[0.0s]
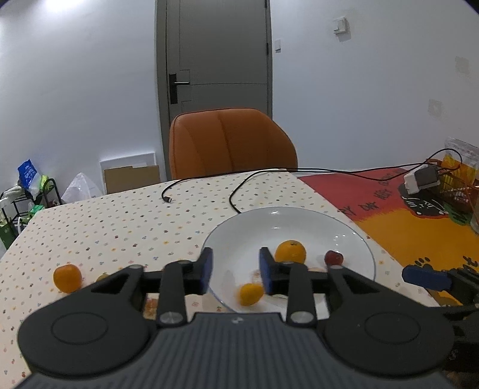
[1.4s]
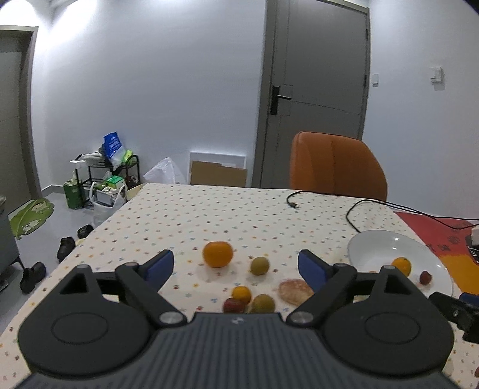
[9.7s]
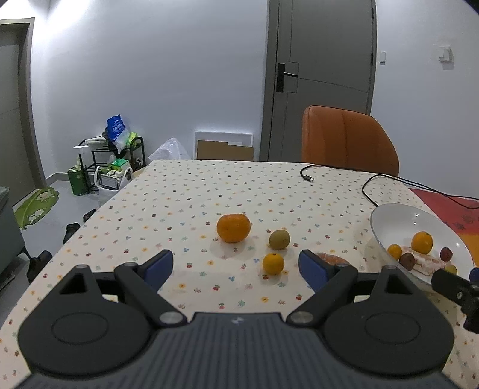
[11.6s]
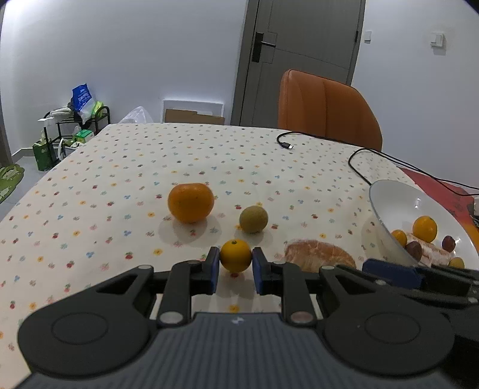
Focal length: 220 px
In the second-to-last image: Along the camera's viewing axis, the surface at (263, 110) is 63.1 inches out.
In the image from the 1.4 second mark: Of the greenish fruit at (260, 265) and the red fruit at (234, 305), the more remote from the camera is the greenish fruit.
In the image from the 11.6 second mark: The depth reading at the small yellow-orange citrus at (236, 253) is 5.9 inches.
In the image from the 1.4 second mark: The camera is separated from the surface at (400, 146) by 43.4 inches.
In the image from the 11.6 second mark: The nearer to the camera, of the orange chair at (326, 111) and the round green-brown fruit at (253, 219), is the round green-brown fruit.
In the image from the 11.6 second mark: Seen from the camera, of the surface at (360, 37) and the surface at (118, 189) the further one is the surface at (360, 37).
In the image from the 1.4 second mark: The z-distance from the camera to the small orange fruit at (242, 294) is 9.6 inches.
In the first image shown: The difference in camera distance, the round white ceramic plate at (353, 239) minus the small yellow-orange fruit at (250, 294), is 2.5 inches.
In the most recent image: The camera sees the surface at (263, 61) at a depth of 53.9 inches.
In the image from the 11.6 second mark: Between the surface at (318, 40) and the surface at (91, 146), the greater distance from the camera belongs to the surface at (318, 40).
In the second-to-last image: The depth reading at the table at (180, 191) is 16.2 inches.
